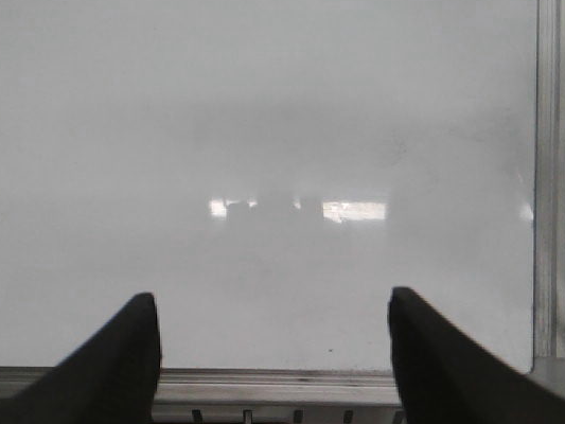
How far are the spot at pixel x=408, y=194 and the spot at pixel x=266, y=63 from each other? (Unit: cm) 11.0
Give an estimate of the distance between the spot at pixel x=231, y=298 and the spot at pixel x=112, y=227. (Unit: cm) 8.0
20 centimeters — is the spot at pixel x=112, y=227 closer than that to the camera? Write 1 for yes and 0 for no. 0
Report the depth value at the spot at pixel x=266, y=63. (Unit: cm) 29.0
